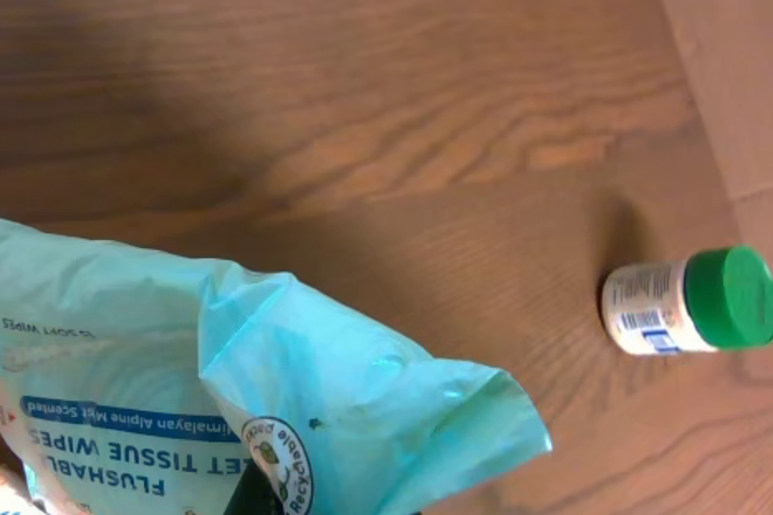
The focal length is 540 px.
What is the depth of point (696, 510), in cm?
41.0
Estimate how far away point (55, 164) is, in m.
0.242
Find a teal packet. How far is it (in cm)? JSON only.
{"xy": [209, 381], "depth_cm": 7.4}
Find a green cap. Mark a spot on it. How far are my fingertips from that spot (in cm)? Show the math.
Where the fingertips would meet: pixel (308, 488), depth ≈ 9.5 cm
Green cap: pixel (732, 290), depth ≈ 33.1 cm
Ahead = object depth - fingertip depth = 33.1 - 9.5 = 23.6 cm
Right of the fingertips ≈ 26.3 cm
Down from the fingertips ≈ -3.5 cm
Straight-line distance = sqrt(ahead^2 + right^2 + down^2) = sqrt(23.6^2 + 26.3^2 + (-3.5)^2) = 35.5 cm
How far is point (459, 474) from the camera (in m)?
0.064
